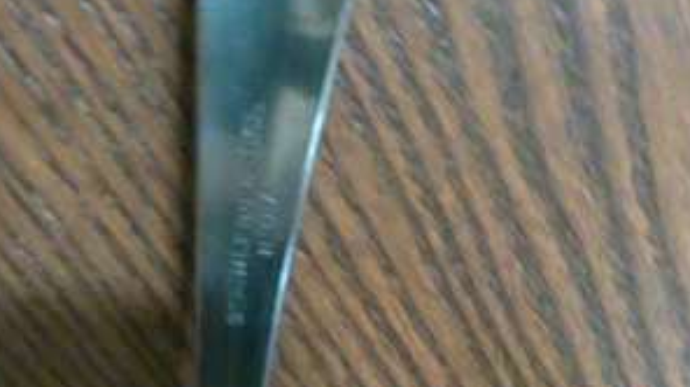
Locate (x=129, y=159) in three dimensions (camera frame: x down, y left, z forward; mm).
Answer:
(-3, 23, 80)

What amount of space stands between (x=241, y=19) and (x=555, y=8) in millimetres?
32

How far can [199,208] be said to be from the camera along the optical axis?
0.269 feet

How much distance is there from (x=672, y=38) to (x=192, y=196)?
53mm

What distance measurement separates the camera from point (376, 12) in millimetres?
78

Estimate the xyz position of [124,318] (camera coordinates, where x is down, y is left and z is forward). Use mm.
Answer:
(14, 25, 85)

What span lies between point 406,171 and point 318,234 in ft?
0.039

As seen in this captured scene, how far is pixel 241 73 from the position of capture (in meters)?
0.079

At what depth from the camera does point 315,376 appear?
88 mm

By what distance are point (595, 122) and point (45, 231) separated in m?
0.060

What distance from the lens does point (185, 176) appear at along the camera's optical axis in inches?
3.19

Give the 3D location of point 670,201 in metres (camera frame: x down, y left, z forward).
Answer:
(0.001, -0.036, 0.085)

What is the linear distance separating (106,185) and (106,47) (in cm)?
1.4

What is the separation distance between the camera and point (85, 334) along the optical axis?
0.085m

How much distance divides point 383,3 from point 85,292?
0.147ft

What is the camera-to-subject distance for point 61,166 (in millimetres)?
80

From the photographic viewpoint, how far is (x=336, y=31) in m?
0.078

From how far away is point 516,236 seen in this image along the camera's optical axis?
8.5 cm
